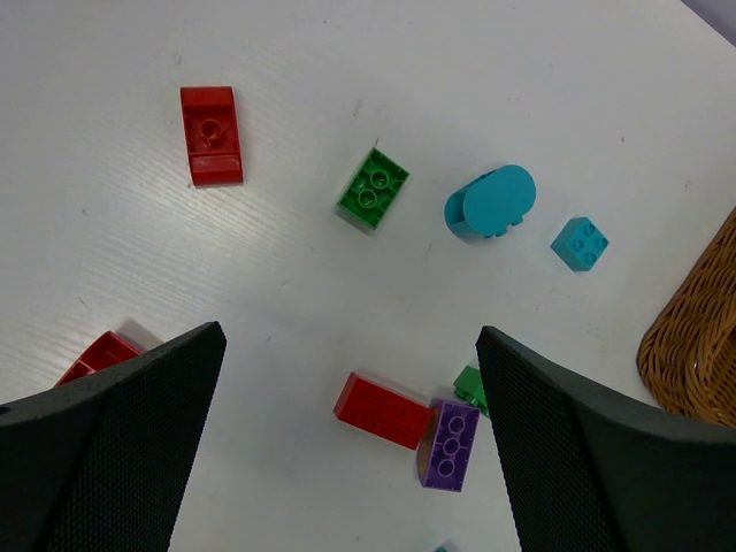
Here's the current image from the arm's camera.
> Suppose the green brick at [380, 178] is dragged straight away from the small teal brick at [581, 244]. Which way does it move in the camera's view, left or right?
left
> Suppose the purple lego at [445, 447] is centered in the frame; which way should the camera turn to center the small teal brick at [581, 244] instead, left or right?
right
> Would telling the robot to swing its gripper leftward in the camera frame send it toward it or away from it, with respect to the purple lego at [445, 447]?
away from it
